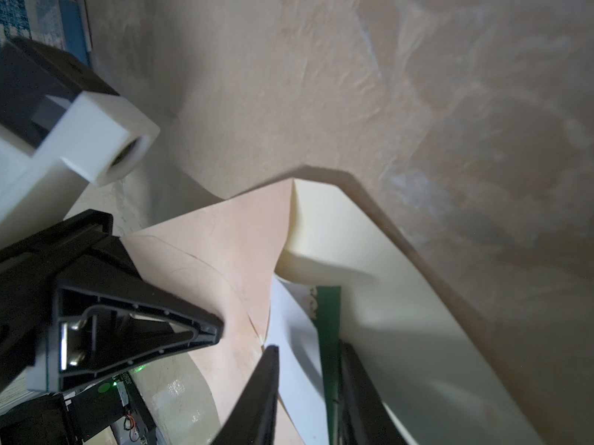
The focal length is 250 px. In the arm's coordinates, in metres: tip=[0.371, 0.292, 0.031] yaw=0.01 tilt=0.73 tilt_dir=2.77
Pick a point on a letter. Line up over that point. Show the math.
Letter: pixel (294, 347)
Going straight down, the gripper lands at: (306, 362)
Offset right in the image ≈ -0.005 m
Offset up in the image ≈ 0.003 m
Image right, in the arm's axes = (cos(yaw), sin(yaw)) = (cos(0.01), sin(0.01)) = (1.000, 0.010)
Image up, in the arm's axes = (-sin(yaw), cos(yaw)) = (-0.010, 1.000)
Move = offset right × image right + offset up × image up = -0.005 × (1.000, 0.010) + 0.003 × (-0.010, 1.000) = (-0.005, 0.003) m
Target = tip + move = (0.371, 0.292) + (-0.005, 0.003) = (0.366, 0.295) m
Distance to move = √((-0.005)² + 0.003²) = 0.006 m
Already lined up (within 0.02 m)? 0.006 < 0.02, so yes
